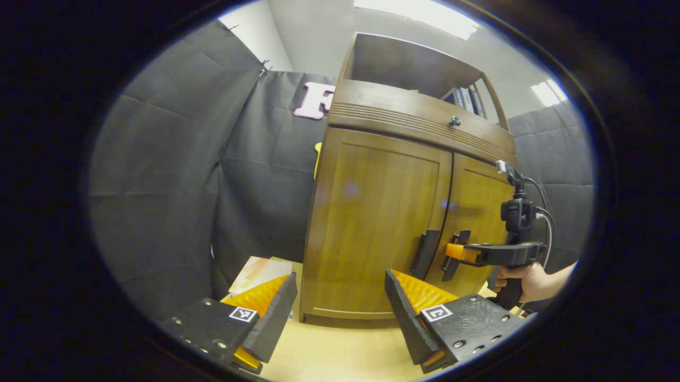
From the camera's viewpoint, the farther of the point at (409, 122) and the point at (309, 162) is the point at (309, 162).
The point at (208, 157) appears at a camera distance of 53.4 cm.
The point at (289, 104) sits 62.9 cm from the camera.
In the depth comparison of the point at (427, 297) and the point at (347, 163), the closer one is the point at (427, 297).
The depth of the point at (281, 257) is 61.4 cm.
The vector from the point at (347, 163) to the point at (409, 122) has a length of 7.7 cm.
